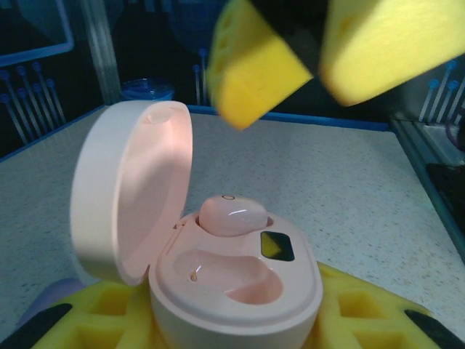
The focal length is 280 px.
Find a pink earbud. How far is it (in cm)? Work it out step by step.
Location: (227, 214)
Edge pixels: (199, 216), (267, 216)
Size in the image = 267 - 199 = 68 px
Real size ≈ 2.0 cm
Depth = focal length · real size / size in the image = 280 · 2.0 / 68 = 8.2 cm
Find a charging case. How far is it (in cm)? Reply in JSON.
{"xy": [245, 291], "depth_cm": 6.3}
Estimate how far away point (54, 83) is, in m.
0.628
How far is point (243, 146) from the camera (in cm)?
54.4
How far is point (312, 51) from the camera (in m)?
0.156
